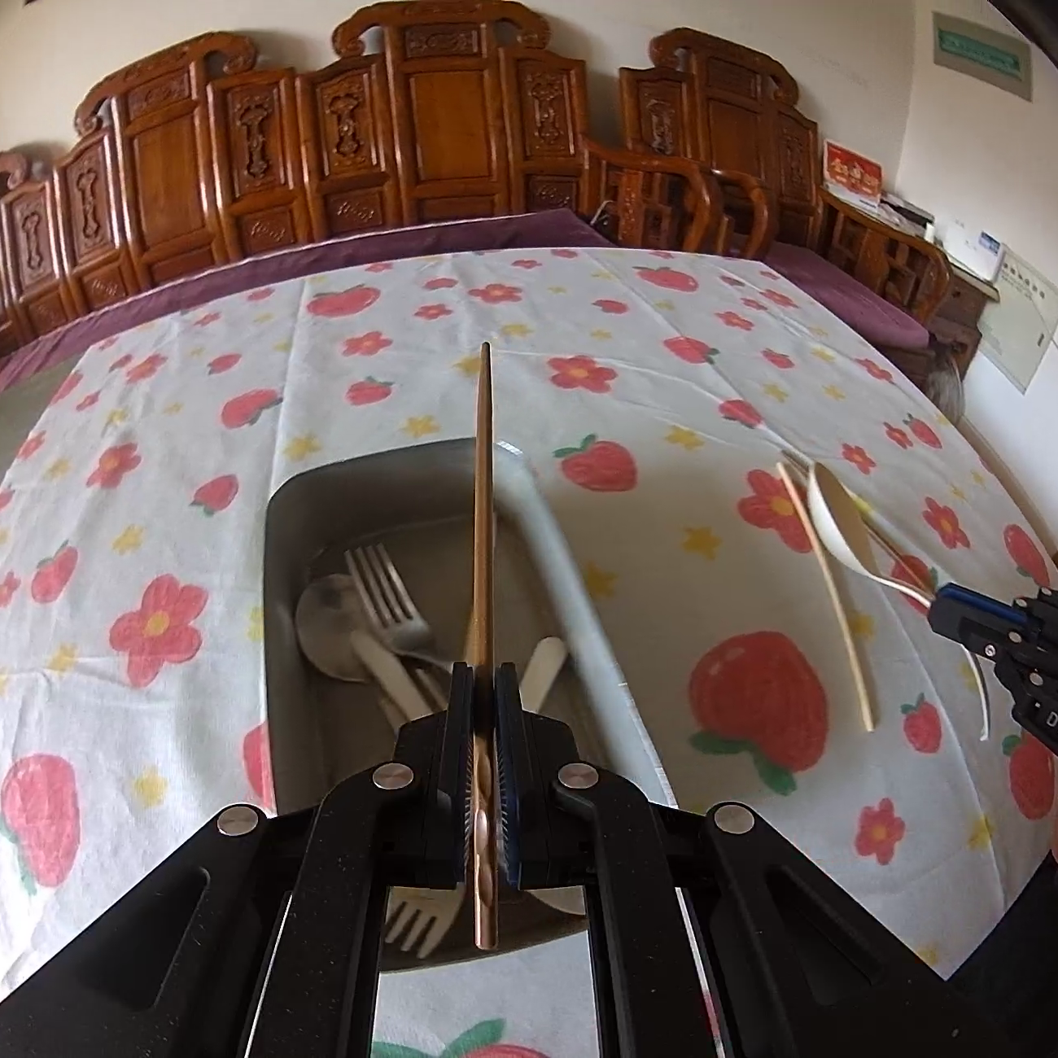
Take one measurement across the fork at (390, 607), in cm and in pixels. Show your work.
True size ≈ 6.3 cm
Edge pixels: (356, 547), (420, 659)
Apparent size = sqrt((420 - 356)^2 + (659 - 547)^2) = 129 px
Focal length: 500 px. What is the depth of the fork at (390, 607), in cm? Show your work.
Depth = focal length * true size / apparent size = 500 * 6.3 / 129 = 24.4 cm
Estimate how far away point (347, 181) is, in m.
0.91
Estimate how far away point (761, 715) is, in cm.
20.2
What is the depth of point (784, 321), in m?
0.47
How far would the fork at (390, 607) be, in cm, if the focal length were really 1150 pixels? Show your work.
Depth = focal length * true size / apparent size = 1150 * 6.3 / 129 = 56.2 cm
